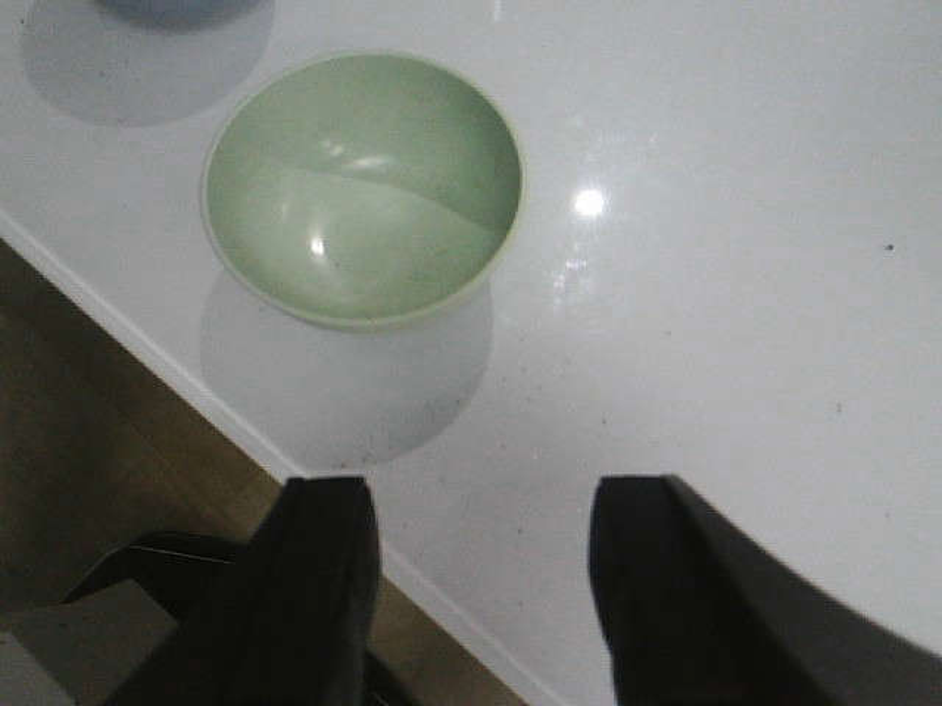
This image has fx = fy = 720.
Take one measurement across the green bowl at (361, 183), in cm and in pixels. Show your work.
Real size ≈ 12.5 cm
Opposite edges: (217, 138), (505, 239)
Size in pixels = sqrt((505 - 217)^2 + (239 - 138)^2) = 305 px
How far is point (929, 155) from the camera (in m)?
0.374
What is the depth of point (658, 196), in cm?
36.5
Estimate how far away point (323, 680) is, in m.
0.072
